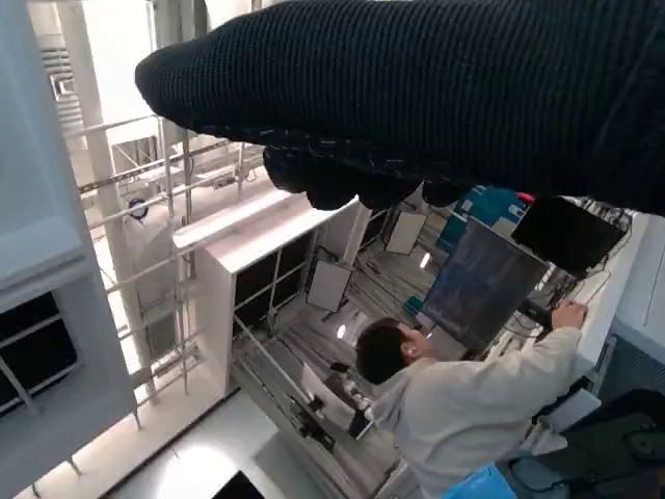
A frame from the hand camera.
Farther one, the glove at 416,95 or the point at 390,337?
the point at 390,337
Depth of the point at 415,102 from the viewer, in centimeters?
6.5 cm
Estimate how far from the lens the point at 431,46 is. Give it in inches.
2.4 in
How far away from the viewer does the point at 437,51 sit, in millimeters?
62 mm
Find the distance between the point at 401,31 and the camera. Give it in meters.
0.064 m
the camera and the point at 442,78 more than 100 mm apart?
no
